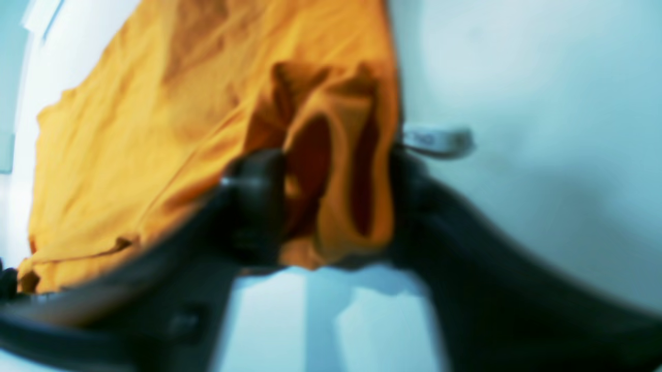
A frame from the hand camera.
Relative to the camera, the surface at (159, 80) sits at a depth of 22 centimeters.
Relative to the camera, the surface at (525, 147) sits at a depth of 10 centimeters.
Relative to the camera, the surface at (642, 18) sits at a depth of 9 centimeters.
